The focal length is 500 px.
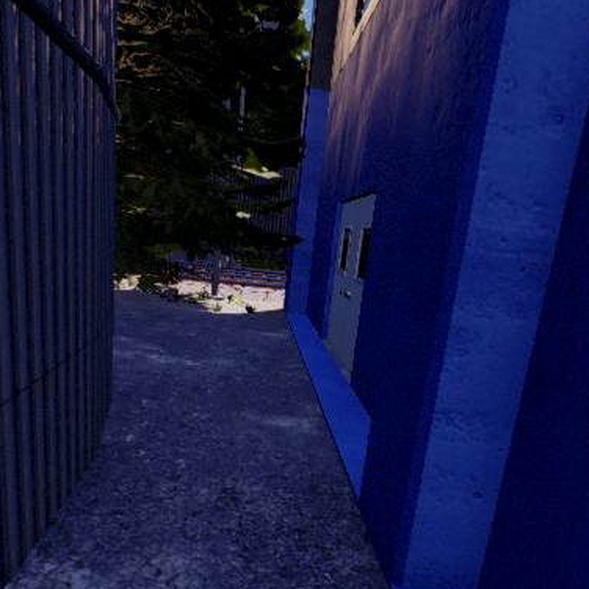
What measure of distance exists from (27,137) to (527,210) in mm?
2395

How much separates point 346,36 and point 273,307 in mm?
6248

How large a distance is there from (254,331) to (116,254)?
3.09 m

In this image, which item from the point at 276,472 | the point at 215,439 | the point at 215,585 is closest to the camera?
the point at 215,585

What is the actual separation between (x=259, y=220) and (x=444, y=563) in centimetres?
1746

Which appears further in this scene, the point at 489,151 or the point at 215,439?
the point at 215,439

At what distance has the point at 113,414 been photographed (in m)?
4.88

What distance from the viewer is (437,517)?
2.54 m

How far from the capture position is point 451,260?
7.94ft

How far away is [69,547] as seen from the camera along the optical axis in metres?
2.77

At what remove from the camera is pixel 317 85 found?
12.0 meters

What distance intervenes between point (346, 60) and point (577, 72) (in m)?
8.26

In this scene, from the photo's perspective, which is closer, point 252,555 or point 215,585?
point 215,585

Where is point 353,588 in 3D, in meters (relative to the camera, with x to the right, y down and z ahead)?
(0.34, 1.67, 2.61)

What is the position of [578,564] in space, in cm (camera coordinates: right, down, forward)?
(117, 111, 187)

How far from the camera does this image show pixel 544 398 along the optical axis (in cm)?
230

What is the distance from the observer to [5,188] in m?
2.37

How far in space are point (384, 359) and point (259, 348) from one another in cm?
530

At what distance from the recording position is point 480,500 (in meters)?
2.55

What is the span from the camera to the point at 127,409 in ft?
16.6

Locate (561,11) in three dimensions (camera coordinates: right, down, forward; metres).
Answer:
(1.14, -1.17, 2.30)

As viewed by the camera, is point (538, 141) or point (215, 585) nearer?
point (538, 141)

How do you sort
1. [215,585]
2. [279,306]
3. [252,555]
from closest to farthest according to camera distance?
1. [215,585]
2. [252,555]
3. [279,306]
